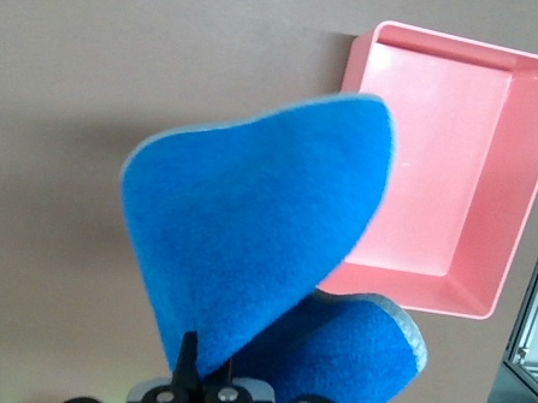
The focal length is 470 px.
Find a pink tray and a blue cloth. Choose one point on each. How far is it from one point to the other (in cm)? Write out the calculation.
Pink tray: at (479, 108), depth ≈ 61.9 cm
Blue cloth: at (243, 211), depth ≈ 16.1 cm
Gap across the image ≈ 33.8 cm
Depth gap = 61.9 - 16.1 = 45.8 cm
Straight-line distance = sqrt(gap across the image^2 + depth gap^2) = sqrt(33.8^2 + 45.8^2) = 56.9 cm
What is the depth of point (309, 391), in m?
0.152
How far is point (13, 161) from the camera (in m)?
0.591
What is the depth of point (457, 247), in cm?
66.8
